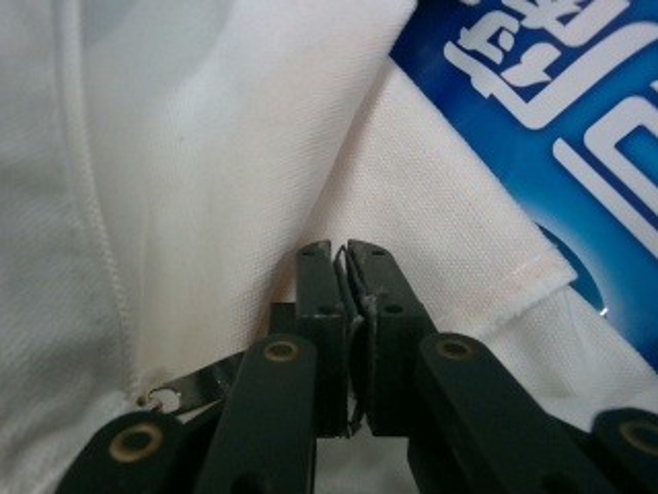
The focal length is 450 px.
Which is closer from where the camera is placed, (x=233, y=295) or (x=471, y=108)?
(x=233, y=295)

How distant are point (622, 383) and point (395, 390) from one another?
47 millimetres

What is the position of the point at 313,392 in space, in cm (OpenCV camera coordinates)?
(-0.2, 2.0, 6.1)

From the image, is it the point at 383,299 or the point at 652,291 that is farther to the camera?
the point at 652,291

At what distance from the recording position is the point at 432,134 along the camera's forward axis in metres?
0.099

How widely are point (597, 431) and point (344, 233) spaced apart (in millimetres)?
64

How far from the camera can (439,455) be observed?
0.218 ft

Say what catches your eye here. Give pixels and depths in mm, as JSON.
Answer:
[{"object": "packet", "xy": [609, 155], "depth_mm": 107}]

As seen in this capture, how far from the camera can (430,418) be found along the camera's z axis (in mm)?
69

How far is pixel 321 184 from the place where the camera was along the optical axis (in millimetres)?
97

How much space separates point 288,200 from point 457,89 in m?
0.058

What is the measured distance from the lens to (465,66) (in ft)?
0.389

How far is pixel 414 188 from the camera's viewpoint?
0.098 meters

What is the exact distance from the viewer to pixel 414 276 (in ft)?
0.324

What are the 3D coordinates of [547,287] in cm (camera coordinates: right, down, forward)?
(4.4, 0.8, 9.2)

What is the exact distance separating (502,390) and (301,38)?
7.9cm

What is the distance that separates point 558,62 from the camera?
110 mm
